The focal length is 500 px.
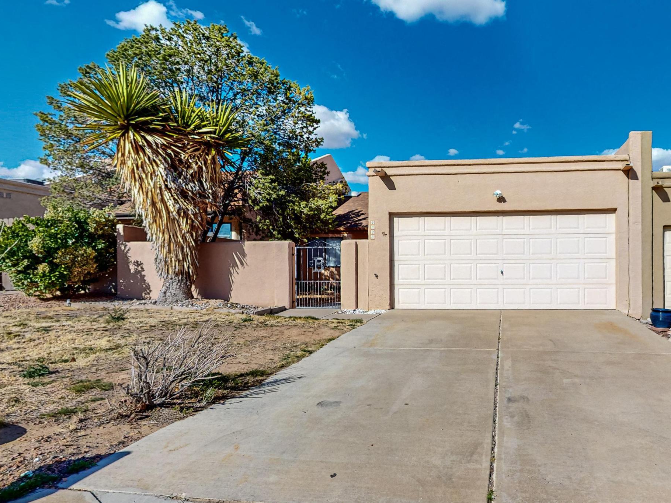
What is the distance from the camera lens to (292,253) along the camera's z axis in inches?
554

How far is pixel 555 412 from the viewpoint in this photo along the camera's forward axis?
4.97 metres

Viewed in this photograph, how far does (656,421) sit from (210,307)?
10568 millimetres

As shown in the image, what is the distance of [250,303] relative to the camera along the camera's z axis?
14285 millimetres

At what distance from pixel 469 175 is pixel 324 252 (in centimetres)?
498

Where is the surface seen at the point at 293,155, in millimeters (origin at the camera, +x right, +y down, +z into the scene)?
(-1401, -3210, 16715)

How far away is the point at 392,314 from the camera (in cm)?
1232

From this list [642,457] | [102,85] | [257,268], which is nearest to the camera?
[642,457]

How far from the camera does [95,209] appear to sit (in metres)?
16.4

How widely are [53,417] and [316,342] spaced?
4.73m

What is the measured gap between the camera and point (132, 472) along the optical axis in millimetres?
3679

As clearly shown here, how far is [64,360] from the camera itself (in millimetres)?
7181

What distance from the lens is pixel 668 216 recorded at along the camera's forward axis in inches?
482

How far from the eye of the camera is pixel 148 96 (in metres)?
12.4

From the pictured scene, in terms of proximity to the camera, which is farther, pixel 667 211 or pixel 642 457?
pixel 667 211

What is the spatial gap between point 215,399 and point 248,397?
36 centimetres

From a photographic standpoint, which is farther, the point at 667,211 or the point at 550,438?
the point at 667,211

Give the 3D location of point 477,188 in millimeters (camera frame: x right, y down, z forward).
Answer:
(3625, -1605, 12829)

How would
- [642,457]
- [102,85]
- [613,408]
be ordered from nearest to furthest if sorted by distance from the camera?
[642,457] < [613,408] < [102,85]

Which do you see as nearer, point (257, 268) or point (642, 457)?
point (642, 457)

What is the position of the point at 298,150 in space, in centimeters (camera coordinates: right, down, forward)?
(-126, -341, 1694)

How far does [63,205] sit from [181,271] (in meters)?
6.28

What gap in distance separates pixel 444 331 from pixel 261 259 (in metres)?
6.26
